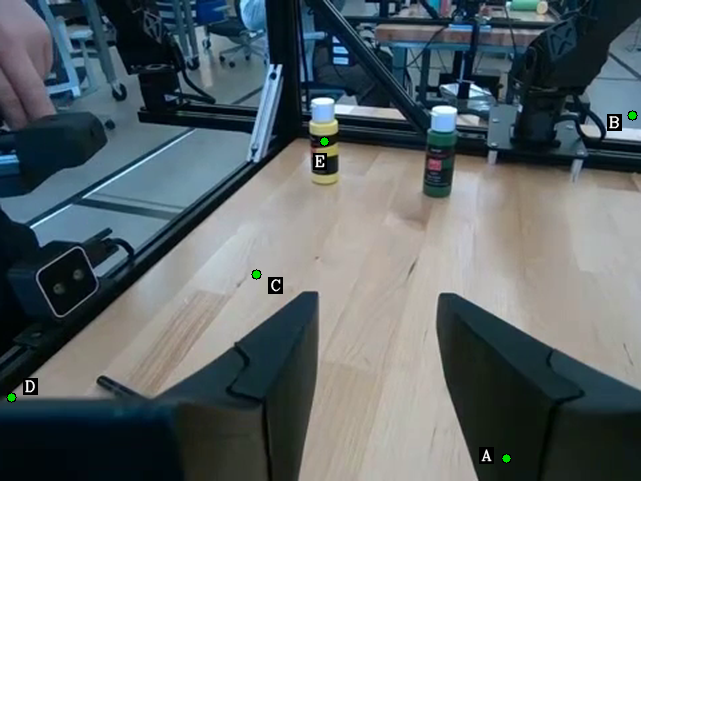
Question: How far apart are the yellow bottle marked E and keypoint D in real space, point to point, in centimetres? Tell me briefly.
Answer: Close to 37.0 cm.

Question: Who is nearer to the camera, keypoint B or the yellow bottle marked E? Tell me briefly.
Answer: The yellow bottle marked E.

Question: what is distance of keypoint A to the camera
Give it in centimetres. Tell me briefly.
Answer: I'd say 7.1 cm.

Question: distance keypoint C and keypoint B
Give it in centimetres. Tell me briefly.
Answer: Around 385.9 cm.

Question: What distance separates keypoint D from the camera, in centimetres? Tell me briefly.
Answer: Estimated at 29.4 cm.

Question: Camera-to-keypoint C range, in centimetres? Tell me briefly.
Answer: The camera is 39.1 cm from keypoint C.

